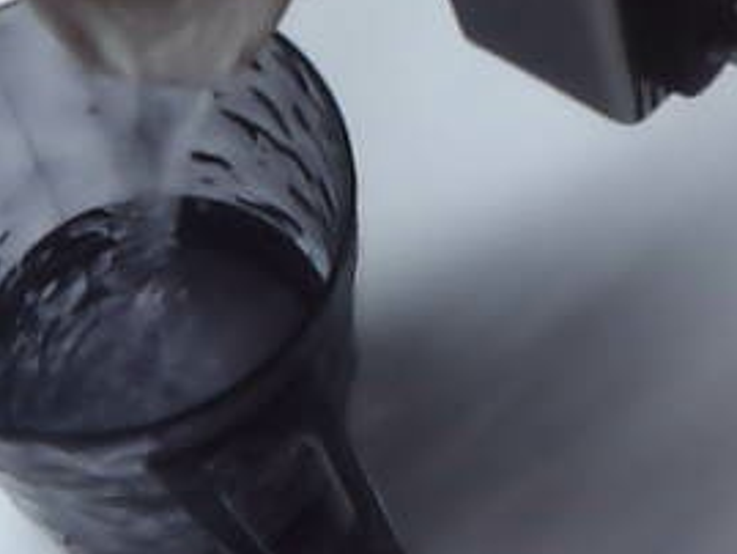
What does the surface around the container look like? A plain, pale surface with a soft grey shadow
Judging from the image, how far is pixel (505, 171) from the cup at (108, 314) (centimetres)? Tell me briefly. The distance separating pixel (505, 171) and the cup at (108, 314) is roughly 9.8 cm.
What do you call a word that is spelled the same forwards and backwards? It is called a palindrome.
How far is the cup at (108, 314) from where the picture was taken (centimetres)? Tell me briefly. The cup at (108, 314) lies at roughly 25.3 cm from the camera.
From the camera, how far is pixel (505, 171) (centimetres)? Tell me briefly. In this image, the depth of pixel (505, 171) is roughly 29.0 cm.
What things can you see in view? I can see a see-through, cup-like container, a pale blurry object above it and a dark angular object at the top right.
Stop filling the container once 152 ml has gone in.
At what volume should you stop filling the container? 152 ml
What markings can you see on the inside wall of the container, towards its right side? Short, dark slanted streaks
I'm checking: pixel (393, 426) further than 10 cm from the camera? Yep.
